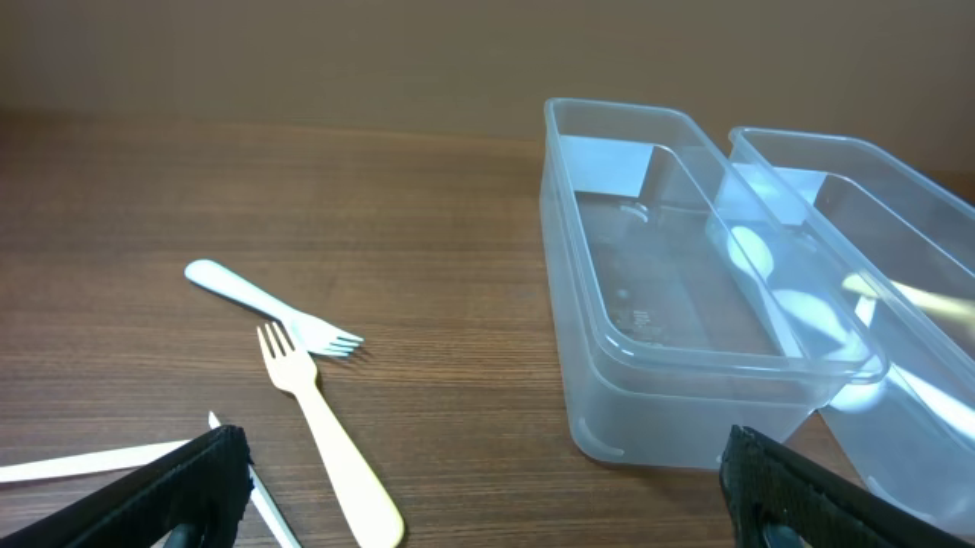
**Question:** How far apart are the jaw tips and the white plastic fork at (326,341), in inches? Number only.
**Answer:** 9.7

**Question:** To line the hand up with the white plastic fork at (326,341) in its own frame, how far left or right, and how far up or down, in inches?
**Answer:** left: 4.1, down: 4.2

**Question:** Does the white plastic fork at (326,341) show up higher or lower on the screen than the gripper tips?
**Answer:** higher

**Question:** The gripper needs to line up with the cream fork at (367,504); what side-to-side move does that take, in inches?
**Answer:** left: 2.3

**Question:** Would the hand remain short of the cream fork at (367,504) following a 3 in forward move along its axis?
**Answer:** yes

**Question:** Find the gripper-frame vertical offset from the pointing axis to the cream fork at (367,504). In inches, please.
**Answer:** down: 5.3

